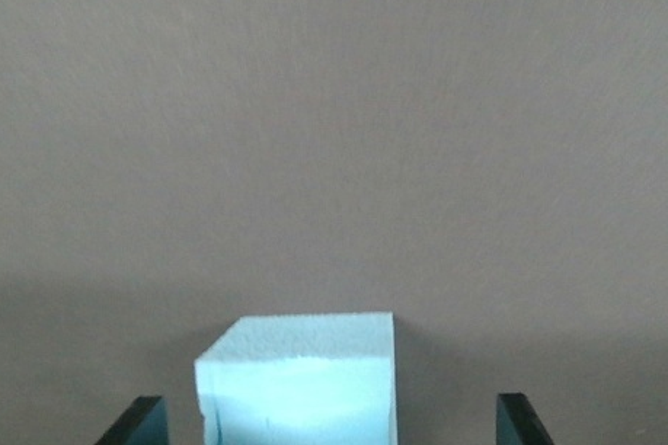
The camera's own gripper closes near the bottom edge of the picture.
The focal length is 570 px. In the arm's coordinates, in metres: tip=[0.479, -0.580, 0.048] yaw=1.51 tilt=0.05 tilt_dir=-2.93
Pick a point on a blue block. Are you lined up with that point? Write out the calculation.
Blue block: at (300, 431)
Spot straight below the gripper: (334, 431)
Offset right in the picture ≈ -0.009 m
Offset up in the picture ≈ 0.002 m
Picture right, in the arm's axes = (cos(yaw), sin(yaw)) = (cos(1.51), sin(1.51)) = (0.061, 0.998)
Picture up, in the arm's axes = (-sin(yaw), cos(yaw)) = (-0.998, 0.061)
Move = offset right · picture right + offset up · picture up = -0.009 · (0.061, 0.998) + 0.002 · (-0.998, 0.061) = (-0.003, -0.009) m
Target = tip + move = (0.479, -0.580) + (-0.003, -0.009) = (0.476, -0.589) m
Length of the move = √((-0.003)² + (-0.009)²) = 0.009 m
Lined up (within 0.02 m)? 0.009 < 0.02, so yes
